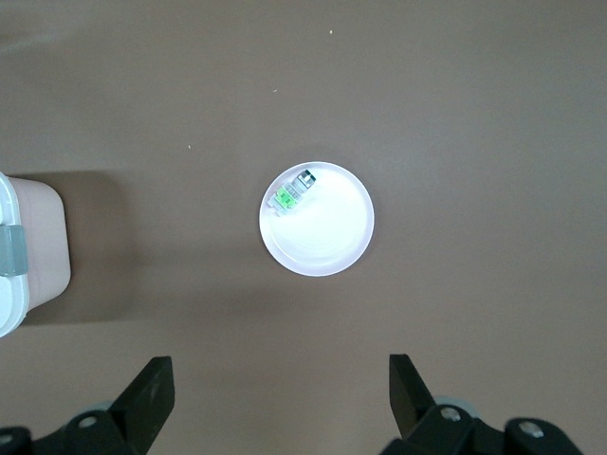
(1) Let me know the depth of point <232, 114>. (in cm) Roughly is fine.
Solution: The depth is 60 centimeters.
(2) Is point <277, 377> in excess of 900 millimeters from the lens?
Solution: Nope.
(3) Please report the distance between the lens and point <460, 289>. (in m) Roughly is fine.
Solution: Looks like 0.61 meters.
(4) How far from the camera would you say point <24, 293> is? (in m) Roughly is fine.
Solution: About 0.48 meters.
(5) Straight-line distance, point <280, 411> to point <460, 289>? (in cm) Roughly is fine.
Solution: approx 37 centimeters
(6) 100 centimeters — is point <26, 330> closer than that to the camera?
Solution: Yep.
